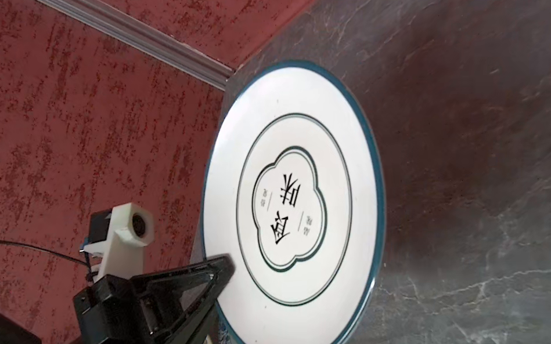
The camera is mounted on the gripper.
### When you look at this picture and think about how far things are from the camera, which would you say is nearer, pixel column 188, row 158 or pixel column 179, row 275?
pixel column 179, row 275

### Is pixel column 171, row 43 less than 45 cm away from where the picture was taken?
no

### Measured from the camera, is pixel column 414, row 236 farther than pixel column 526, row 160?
yes

